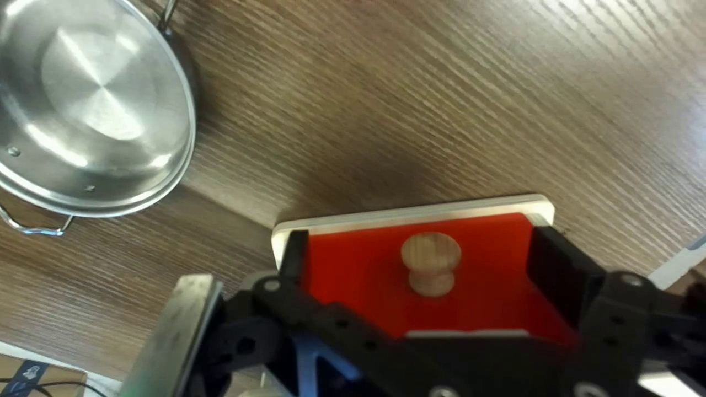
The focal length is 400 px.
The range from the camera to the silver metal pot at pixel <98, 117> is 19.0 centimetres.
